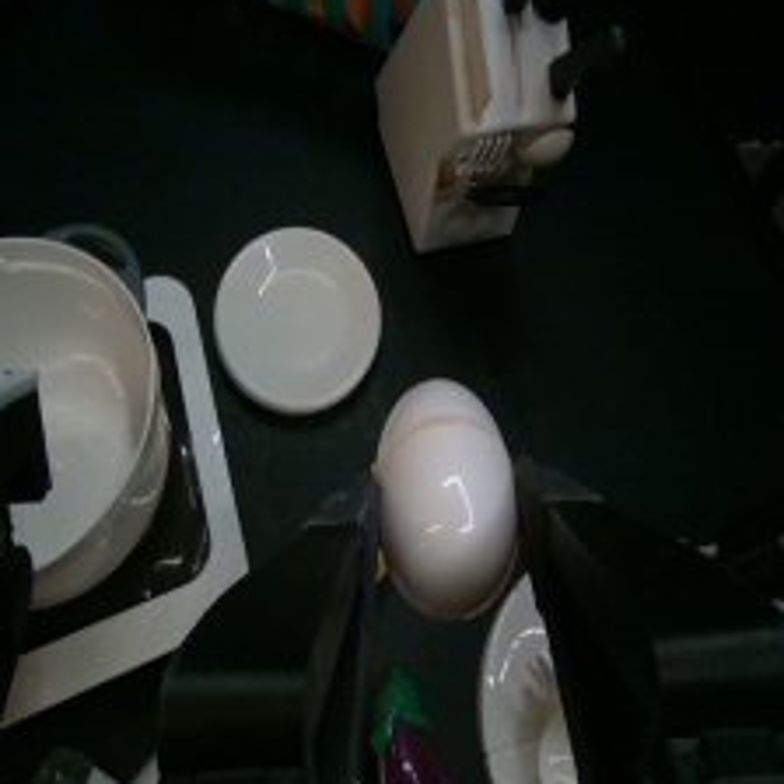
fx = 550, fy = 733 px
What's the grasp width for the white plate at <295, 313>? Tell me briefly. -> The white plate at <295, 313> is approximately 10.2 cm in width.
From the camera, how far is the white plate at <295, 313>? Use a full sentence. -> Seen from the camera, the white plate at <295, 313> lies at a depth of 35.0 cm.
